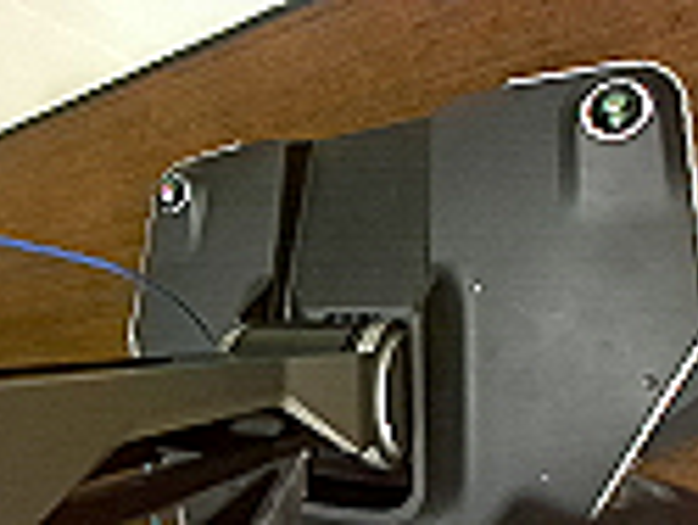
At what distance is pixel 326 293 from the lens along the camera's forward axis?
575 mm

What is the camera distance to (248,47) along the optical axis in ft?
3.191

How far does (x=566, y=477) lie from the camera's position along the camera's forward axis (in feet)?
1.270

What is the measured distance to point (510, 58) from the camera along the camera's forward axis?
715mm

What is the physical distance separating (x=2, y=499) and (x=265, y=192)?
474mm

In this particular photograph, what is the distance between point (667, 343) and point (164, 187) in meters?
0.601

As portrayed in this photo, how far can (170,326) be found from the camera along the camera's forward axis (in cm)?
65.3

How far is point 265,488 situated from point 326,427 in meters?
0.225

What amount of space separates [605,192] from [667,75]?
0.363 feet

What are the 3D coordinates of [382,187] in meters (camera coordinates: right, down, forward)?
(0.040, -0.087, 0.582)

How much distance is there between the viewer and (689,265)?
0.381m

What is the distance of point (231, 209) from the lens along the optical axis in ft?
2.112

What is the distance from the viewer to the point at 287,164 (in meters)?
0.623

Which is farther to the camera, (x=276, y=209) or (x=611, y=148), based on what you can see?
(x=276, y=209)

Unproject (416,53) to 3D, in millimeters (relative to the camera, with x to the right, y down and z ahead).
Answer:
(107, -333, 793)

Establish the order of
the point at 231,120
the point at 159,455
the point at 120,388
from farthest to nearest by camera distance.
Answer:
the point at 231,120, the point at 159,455, the point at 120,388

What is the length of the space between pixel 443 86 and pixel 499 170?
0.338 m

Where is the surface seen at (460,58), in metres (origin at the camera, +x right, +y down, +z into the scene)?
(0.168, -0.306, 0.746)

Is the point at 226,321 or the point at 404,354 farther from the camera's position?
the point at 226,321

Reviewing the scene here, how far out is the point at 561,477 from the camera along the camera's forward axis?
1.276 feet

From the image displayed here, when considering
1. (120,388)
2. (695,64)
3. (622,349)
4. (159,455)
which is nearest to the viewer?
(120,388)

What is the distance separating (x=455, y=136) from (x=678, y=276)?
0.782 feet
